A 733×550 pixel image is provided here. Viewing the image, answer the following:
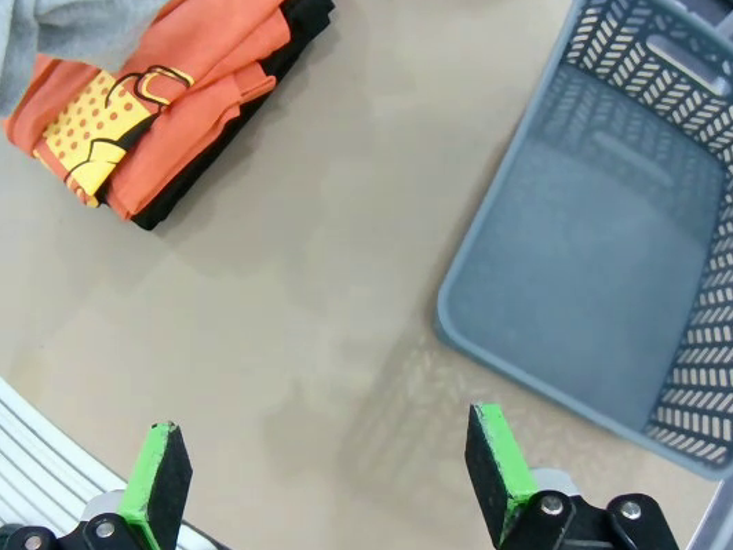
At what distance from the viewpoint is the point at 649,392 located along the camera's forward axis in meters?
0.361

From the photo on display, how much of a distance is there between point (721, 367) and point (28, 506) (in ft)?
2.453

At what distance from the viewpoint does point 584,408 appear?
0.260 m

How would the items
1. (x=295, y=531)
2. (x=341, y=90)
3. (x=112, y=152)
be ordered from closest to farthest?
(x=112, y=152)
(x=295, y=531)
(x=341, y=90)

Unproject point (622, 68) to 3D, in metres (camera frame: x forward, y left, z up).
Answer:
(0.377, -0.226, 0.184)

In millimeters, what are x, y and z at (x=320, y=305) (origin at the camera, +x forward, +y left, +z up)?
(378, 35, -23)

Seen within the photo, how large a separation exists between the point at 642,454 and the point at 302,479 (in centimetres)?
27.9

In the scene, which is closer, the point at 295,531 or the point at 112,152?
the point at 112,152

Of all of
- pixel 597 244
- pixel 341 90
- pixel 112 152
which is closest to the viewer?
pixel 112 152

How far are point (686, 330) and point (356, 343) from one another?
0.279 meters

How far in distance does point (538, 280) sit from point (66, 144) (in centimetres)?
37.2

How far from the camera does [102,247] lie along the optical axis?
0.389 m

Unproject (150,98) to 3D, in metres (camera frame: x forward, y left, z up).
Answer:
(0.316, 0.150, 0.126)

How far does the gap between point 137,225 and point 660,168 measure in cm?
46.2

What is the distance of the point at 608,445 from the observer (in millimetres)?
356

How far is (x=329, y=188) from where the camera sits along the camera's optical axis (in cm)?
39.4

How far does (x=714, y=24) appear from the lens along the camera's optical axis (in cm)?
145.4

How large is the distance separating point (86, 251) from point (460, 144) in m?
0.332

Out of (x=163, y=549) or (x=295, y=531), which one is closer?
(x=163, y=549)

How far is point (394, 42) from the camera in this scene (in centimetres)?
41.9

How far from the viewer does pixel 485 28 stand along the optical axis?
1.383ft

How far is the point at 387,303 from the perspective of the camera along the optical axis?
1.240ft

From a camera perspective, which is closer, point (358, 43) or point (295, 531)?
point (295, 531)
